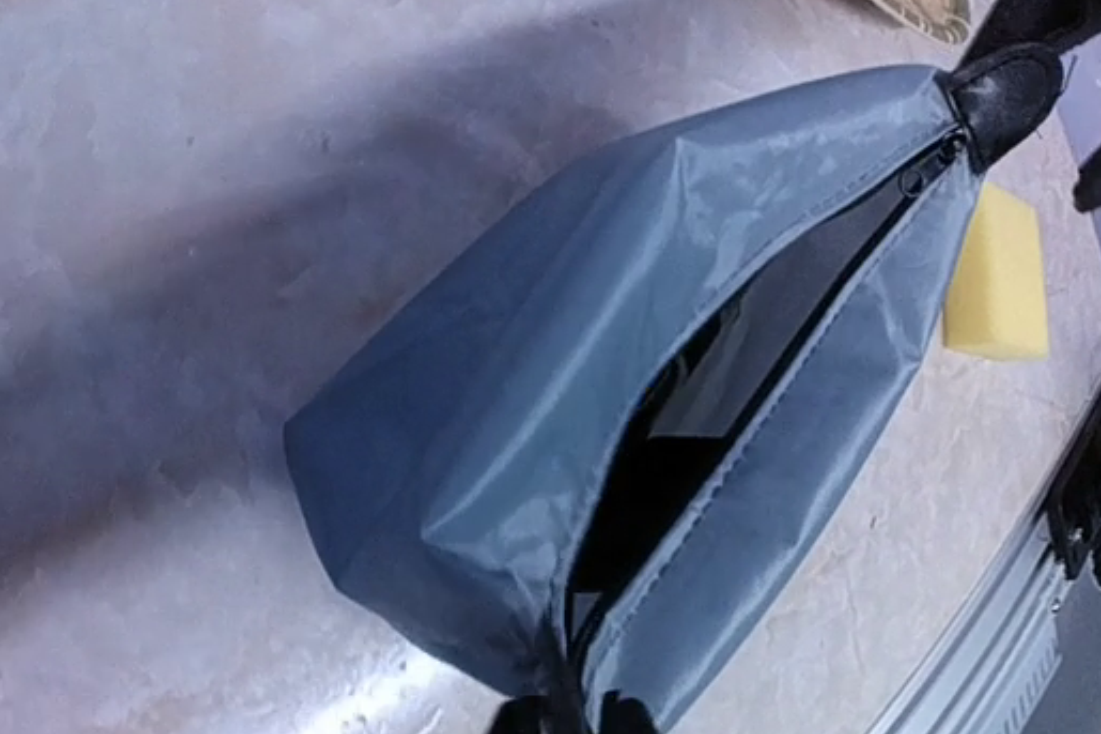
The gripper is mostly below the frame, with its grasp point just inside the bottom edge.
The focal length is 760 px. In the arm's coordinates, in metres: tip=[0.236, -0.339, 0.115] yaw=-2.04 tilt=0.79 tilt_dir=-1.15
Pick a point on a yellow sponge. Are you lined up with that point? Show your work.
Yellow sponge: at (995, 304)
Where the gripper would land if lowered straight down: (571, 728)
Offset right in the image ≈ 0.291 m
Offset up in the image ≈ 0.098 m
Image right, in the arm's axes = (cos(yaw), sin(yaw)) = (cos(-2.04), sin(-2.04)) = (-0.452, -0.892)
Image up, in the arm's axes = (-sin(yaw), cos(yaw)) = (0.892, -0.452)
Move = offset right · image right + offset up · image up = 0.291 · (-0.452, -0.892) + 0.098 · (0.892, -0.452) = (-0.044, -0.304) m
Goal = tip + move = (0.236, -0.339) + (-0.044, -0.304) = (0.192, -0.643) m
Length of the move = √((-0.044)² + (-0.304)²) = 0.307 m
Lined up (within 0.02 m)? 0.307 ≥ 0.02, so no
